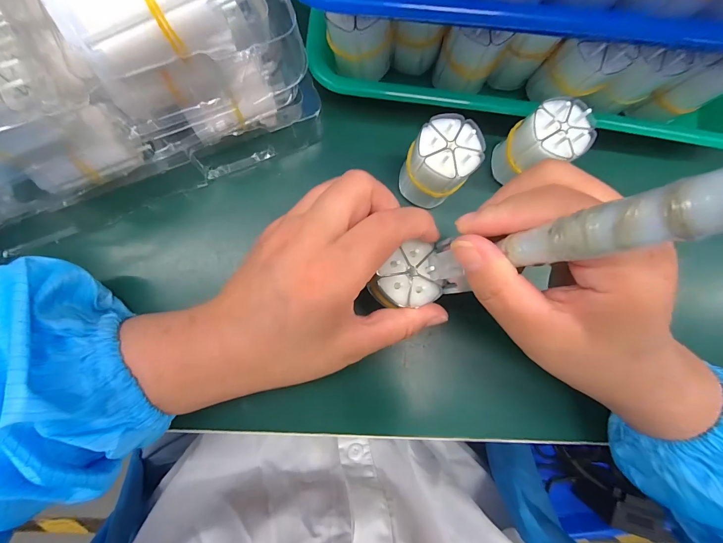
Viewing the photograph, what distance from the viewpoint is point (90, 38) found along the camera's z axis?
0.419 ft

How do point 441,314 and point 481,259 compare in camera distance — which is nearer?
point 481,259

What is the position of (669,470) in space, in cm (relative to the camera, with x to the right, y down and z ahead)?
(16.5, 10.7, 18.1)

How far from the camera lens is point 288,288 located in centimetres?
15.1

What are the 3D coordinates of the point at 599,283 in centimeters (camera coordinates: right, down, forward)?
(9.3, 0.5, 13.1)

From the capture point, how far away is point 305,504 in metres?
0.222

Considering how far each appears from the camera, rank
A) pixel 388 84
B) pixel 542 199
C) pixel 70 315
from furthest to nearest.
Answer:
pixel 388 84, pixel 70 315, pixel 542 199

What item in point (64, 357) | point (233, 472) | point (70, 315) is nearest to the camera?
point (64, 357)

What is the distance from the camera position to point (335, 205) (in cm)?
16.3

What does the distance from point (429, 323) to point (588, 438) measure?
16.8 centimetres

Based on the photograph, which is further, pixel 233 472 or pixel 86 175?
pixel 233 472

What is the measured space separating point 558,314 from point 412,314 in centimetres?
7.0

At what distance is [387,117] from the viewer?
26.1 cm

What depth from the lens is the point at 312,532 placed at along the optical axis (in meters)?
0.204

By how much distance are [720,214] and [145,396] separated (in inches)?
8.79

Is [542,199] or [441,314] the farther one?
[441,314]

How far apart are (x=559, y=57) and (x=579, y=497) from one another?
22.85 inches

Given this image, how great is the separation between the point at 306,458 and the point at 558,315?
9.88 inches

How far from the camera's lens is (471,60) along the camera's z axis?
0.698 feet

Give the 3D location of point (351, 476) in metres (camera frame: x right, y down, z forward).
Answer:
(-0.008, 0.157, 0.259)

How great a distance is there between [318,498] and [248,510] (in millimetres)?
47

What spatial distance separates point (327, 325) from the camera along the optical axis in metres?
0.157

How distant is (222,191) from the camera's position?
254 mm
